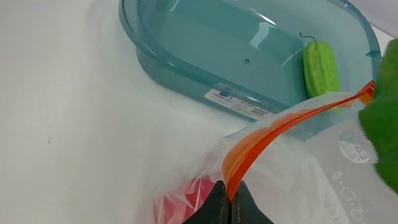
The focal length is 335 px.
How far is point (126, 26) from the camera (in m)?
0.333
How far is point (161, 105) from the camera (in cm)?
40.4
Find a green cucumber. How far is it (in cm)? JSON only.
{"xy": [320, 67], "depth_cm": 49.3}
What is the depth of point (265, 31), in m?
0.532
